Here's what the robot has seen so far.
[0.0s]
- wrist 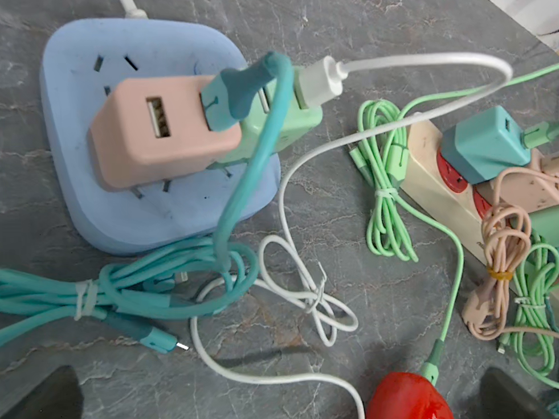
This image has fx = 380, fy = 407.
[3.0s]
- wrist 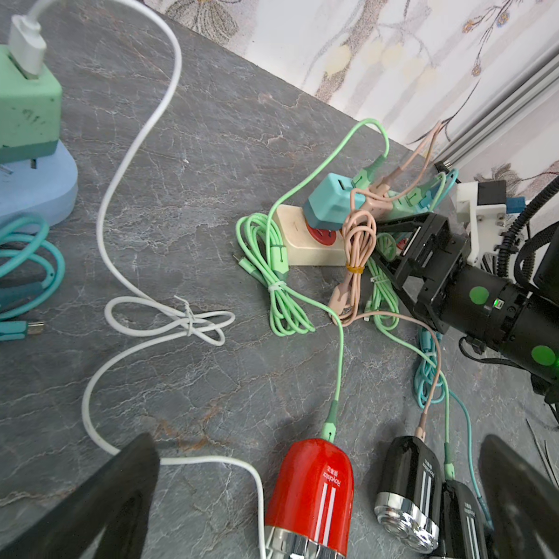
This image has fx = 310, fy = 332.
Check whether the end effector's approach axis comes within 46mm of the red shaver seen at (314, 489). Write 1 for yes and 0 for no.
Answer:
0
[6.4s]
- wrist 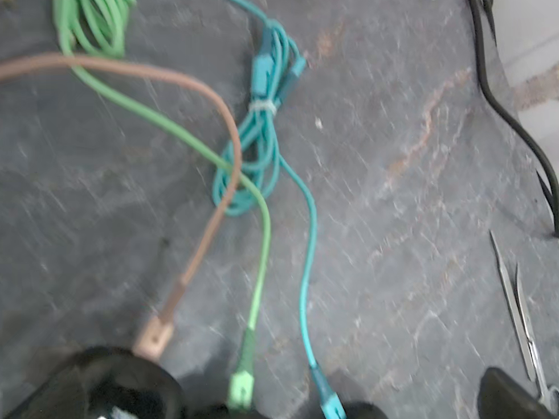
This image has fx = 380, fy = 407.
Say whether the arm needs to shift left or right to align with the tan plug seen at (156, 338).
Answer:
Left.
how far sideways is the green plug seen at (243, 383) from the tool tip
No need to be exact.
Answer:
19mm left.
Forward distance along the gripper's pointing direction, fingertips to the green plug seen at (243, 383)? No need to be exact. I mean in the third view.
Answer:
52mm.
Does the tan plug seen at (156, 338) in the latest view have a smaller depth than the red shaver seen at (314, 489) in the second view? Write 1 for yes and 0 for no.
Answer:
1
